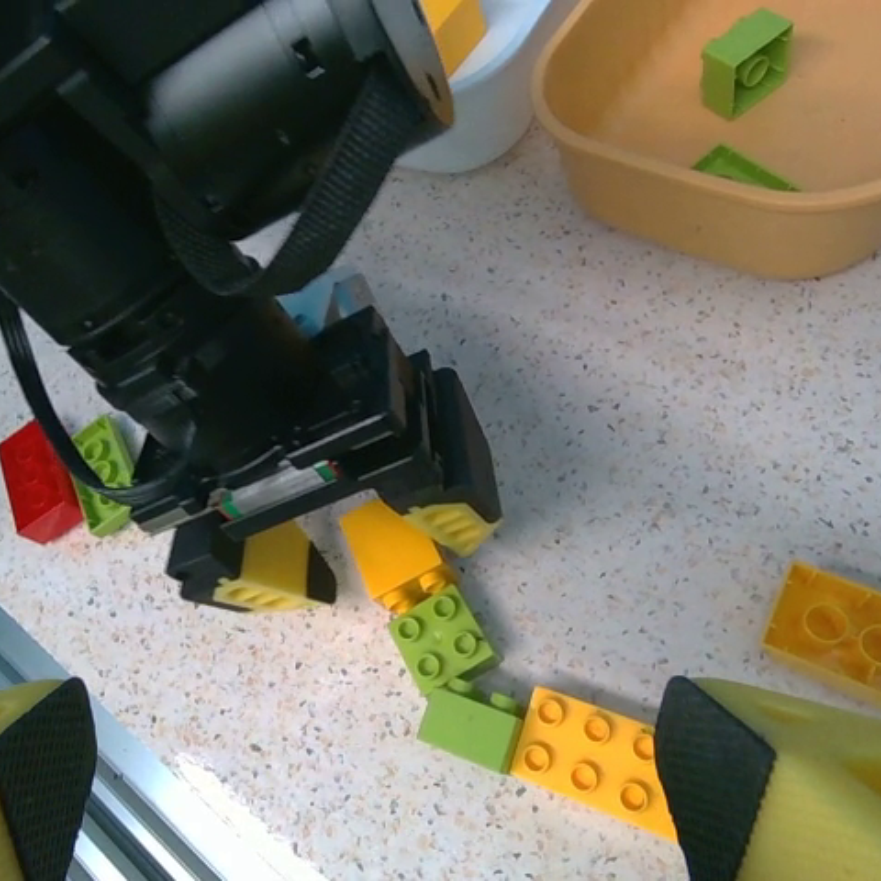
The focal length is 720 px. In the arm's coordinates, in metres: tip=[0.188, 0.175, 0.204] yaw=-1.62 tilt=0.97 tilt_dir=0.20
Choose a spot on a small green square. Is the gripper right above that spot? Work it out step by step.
Small green square: pixel (474, 729)
Spot straight below the gripper: (548, 773)
Error right in the picture ≈ -0.023 m
Error up in the picture ≈ 0.014 m
Picture right, in the arm's axes = (cos(yaw), sin(yaw)) = (cos(-1.62), sin(-1.62)) = (-0.049, -0.999)
Picture up, in the arm's axes = (-sin(yaw), cos(yaw)) = (0.999, -0.049)
Move = error right × picture right + error up × picture up = -0.023 × (-0.049, -0.999) + 0.014 × (0.999, -0.049) = (0.015, 0.022) m
Target = tip + move = (0.188, 0.175) + (0.015, 0.022) = (0.203, 0.197) m
Distance to move = √(0.015² + 0.022²) = 0.027 m
Lined up (within 0.02 m)? 0.027 ≥ 0.02, so no
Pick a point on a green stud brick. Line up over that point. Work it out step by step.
Green stud brick: pixel (441, 641)
Spot straight below the gripper: (548, 773)
Error right in the picture ≈ -0.035 m
Error up in the picture ≈ 0.046 m
Picture right, in the arm's axes = (cos(yaw), sin(yaw)) = (cos(-1.62), sin(-1.62)) = (-0.049, -0.999)
Picture up, in the arm's axes = (-sin(yaw), cos(yaw)) = (0.999, -0.049)
Move = error right × picture right + error up × picture up = -0.035 × (-0.049, -0.999) + 0.046 × (0.999, -0.049) = (0.048, 0.033) m
Target = tip + move = (0.188, 0.175) + (0.048, 0.033) = (0.236, 0.208) m
Distance to move = √(0.048² + 0.033²) = 0.058 m
Lined up to begin with (within 0.02 m)? 0.058 ≥ 0.02, so no
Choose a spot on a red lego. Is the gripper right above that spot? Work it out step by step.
Red lego: pixel (41, 494)
Spot straight below the gripper: (548, 773)
Error right in the picture ≈ -0.244 m
Error up in the picture ≈ 0.136 m
Picture right, in the arm's axes = (cos(yaw), sin(yaw)) = (cos(-1.62), sin(-1.62)) = (-0.049, -0.999)
Picture up, in the arm's axes = (-sin(yaw), cos(yaw)) = (0.999, -0.049)
Move = error right × picture right + error up × picture up = -0.244 × (-0.049, -0.999) + 0.136 × (0.999, -0.049) = (0.148, 0.237) m
Target = tip + move = (0.188, 0.175) + (0.148, 0.237) = (0.336, 0.412) m
Distance to move = √(0.148² + 0.237²) = 0.279 m
Lined up (within 0.02 m)? 0.279 ≥ 0.02, so no
